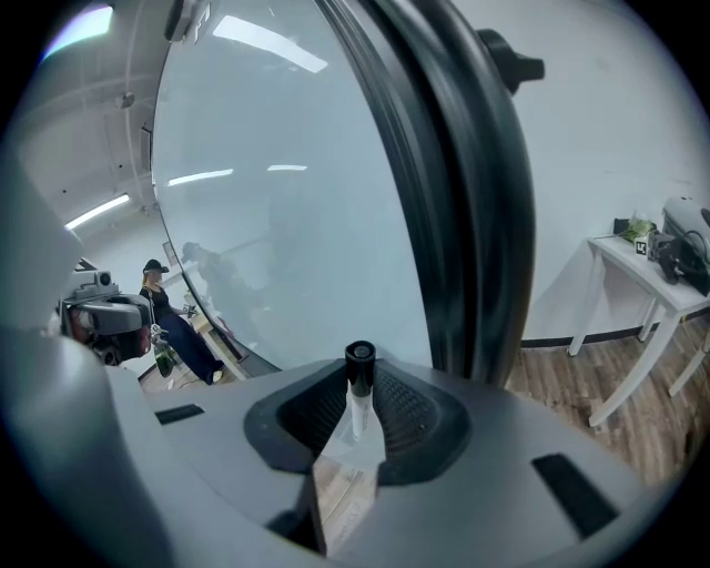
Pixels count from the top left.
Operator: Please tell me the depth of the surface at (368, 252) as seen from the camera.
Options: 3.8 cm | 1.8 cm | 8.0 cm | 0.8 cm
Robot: 8.0 cm
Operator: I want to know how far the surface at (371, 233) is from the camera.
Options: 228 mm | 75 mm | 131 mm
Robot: 75 mm
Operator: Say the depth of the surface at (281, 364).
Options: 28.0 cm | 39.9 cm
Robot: 28.0 cm
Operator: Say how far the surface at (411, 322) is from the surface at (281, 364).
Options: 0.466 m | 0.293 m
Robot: 0.293 m
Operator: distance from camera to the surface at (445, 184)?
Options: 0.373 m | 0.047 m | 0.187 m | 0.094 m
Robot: 0.047 m
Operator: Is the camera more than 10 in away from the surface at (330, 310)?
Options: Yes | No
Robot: No
